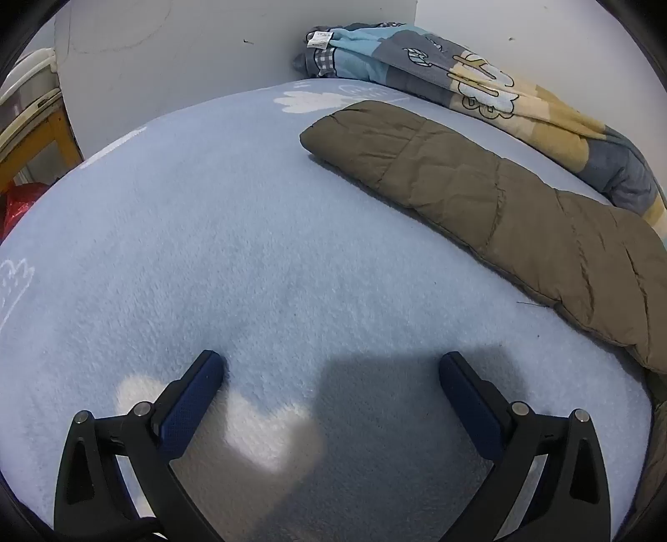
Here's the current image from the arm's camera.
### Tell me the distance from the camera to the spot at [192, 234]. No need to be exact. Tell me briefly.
Close to 13 cm.

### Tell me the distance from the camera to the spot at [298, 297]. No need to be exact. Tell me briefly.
Close to 11 cm.

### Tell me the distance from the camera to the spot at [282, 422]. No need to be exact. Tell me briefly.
Close to 8 cm.

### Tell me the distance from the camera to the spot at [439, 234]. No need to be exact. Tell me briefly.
Close to 14 cm.

